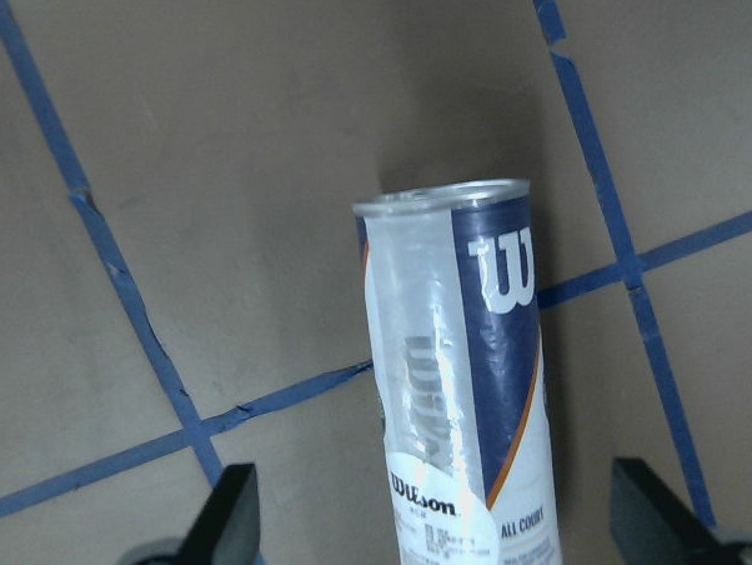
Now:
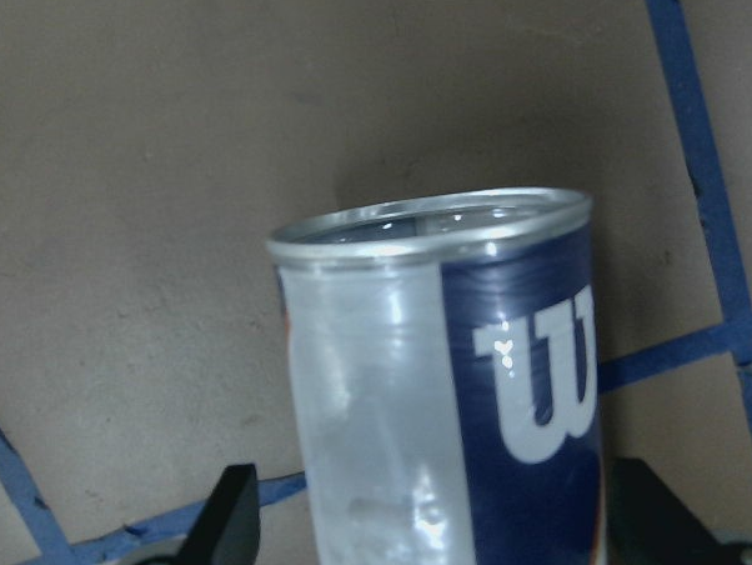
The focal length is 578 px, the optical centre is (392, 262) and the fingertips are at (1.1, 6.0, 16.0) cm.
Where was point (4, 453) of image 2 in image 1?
[161, 358]
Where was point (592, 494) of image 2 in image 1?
[533, 338]
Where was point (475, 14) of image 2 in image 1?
[451, 78]
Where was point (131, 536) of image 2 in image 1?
[242, 413]
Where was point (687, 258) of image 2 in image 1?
[591, 222]
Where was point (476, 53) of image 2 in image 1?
[453, 101]
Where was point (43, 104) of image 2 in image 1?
[192, 139]
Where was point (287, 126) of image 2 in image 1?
[341, 149]
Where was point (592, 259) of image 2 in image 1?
[531, 216]
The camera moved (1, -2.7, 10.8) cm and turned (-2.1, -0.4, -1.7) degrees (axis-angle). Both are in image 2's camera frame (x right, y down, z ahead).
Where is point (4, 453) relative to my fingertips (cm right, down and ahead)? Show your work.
Match in image 1: (161, 358)
Lens distortion: small
Corrected for the turn = (161, 358) rotated by (2.1, 0.4, 1.7) degrees = (164, 329)
Disparity in x = 164 − 4 = 160 px
Pixels from centre = 164 − 392 = -228 px
Depth = (focal length × move right − pixels from centre × move ahead) / disparity = (578 × 1 − (-228) × 10.8) / 160 = (578 − (-2462.4)) / 160 = 3040.4 / 160 = 19.0 cm
Right of the camera = (x − centre x) × depth / focal length = (4 − 392) × 19.0 / 578 = -12.8 cm
Down from the camera = (y − centre y) × depth / focal length = (453 − 262) × 19.0 / 578 = 6.3 cm
From the fingertips = (right, down, depth) − fingertips = (-12.8, 6.3, 19.0) − (1.1, 6.0, 16.0) = (-13.9, 0.3, 3.0) cm
Between the fingers? no
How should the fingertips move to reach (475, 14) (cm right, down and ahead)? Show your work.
Match in image 1: (451, 78)
Lens distortion: small
Corrected for the turn = (451, 78) rotated by (2.1, 0.4, 1.7) degrees = (462, 56)
Disparity in y = 56 − 14 = 42 px
Pixels from centre = 56 − 262 = -206 px
Depth = (focal length × move down − pixels from centre × move ahead) / disparity = (578 × (-2.7) − (-206) × 10.8) / 42 = (-1560.6 − (-2224.8)) / 42 = 664.2 / 42 = 15.8 cm
Right of the camera = (x − centre x) × depth / focal length = (475 − 392) × 15.8 / 578 = 2.3 cm
Down from the camera = (y − centre y) × depth / focal length = (14 − 262) × 15.8 / 578 = -6.8 cm
From the fingertips = (right, down, depth) − fingertips = (2.3, -6.8, 15.8) − (1.1, 6.0, 16.0) = (1.2, -12.8, -0.2) cm
Between the fingers? no
